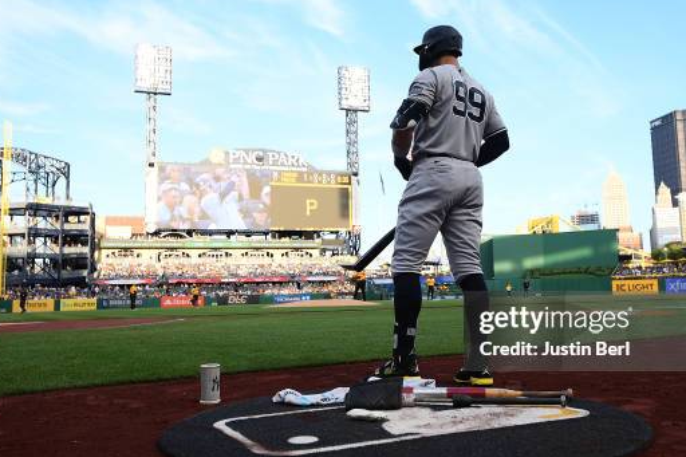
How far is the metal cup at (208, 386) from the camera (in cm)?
366.8
